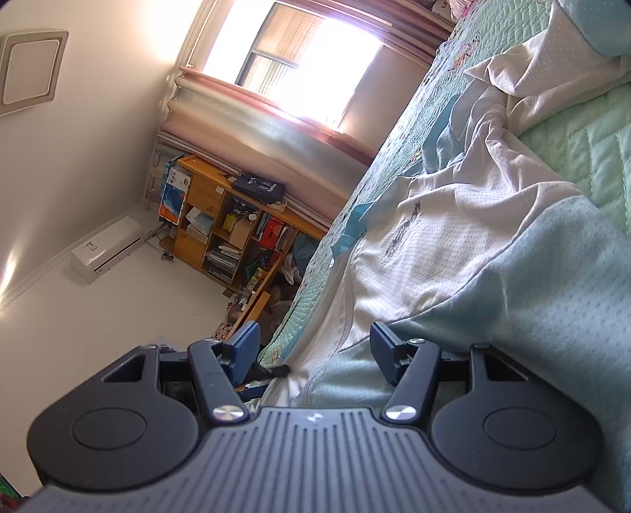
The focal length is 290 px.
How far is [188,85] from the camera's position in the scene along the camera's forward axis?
7.292 feet

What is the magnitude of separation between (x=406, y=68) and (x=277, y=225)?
5.384 feet

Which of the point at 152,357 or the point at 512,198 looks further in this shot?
the point at 512,198

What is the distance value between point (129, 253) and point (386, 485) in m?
3.039

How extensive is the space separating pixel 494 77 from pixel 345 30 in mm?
2460

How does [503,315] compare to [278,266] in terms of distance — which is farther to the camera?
[278,266]

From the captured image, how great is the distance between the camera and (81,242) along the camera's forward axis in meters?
2.126

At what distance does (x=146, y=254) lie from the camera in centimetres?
258.5

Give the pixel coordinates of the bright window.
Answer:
(300, 59)

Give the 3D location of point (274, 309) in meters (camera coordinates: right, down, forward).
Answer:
(-0.347, 0.447, 2.476)

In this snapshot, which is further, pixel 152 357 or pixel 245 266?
pixel 245 266

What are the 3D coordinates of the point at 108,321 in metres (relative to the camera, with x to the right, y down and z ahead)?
(-1.638, 0.511, 1.881)

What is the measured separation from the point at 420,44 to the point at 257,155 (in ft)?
5.352

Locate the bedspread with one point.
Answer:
(584, 150)

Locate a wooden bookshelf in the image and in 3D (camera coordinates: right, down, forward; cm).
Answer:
[221, 221], at (-83.5, -31.3, 252.9)

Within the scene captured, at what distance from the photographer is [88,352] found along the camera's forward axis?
1605 millimetres

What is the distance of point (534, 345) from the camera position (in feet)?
0.214

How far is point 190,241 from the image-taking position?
2.643 m

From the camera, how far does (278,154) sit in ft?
7.698

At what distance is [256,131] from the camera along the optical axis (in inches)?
92.49
